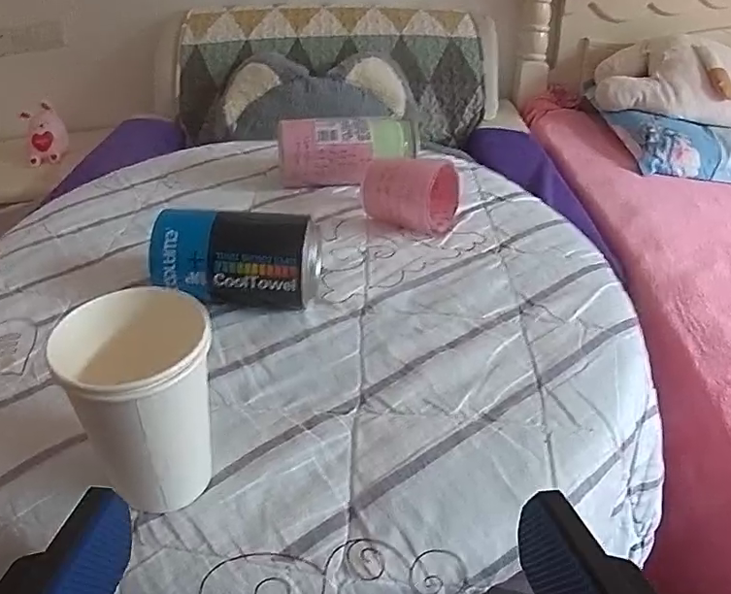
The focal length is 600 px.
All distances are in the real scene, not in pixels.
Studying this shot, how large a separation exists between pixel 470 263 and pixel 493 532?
0.806ft

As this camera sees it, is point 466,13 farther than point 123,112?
No

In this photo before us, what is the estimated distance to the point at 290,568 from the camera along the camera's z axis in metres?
0.253

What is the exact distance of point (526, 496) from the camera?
286mm

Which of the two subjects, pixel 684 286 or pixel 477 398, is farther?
pixel 684 286

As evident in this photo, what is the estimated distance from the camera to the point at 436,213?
0.498 metres

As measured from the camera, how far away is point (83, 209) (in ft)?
1.785

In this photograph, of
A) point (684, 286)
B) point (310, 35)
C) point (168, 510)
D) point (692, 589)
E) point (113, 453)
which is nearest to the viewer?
point (113, 453)

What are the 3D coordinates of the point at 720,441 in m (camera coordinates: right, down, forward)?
(0.385, 0.146, 0.550)

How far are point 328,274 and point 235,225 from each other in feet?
0.297

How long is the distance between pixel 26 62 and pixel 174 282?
1.412 metres

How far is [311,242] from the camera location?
397 mm

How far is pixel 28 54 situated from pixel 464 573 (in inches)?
65.53

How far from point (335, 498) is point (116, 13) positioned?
1.462 metres

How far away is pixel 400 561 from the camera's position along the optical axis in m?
0.260

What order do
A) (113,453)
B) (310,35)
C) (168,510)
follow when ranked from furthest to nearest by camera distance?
(310,35), (168,510), (113,453)

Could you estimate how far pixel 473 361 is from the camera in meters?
0.368

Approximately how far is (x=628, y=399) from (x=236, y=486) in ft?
0.826

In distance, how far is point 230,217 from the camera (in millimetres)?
399

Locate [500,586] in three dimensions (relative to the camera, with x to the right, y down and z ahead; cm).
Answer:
(7.7, 15.9, 30.0)

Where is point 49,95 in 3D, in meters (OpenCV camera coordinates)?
(-0.857, -0.574, 1.425)

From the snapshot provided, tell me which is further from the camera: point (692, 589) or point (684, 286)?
point (684, 286)

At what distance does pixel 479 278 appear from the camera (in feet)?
1.482
